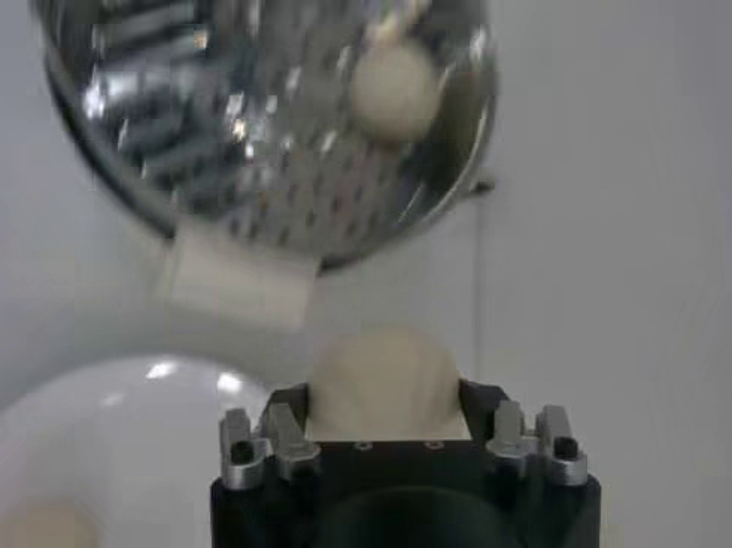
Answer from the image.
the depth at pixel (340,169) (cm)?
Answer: Around 38.0 centimeters
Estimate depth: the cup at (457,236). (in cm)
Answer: No cup in view
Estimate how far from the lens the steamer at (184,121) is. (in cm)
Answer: Around 33.1 centimeters
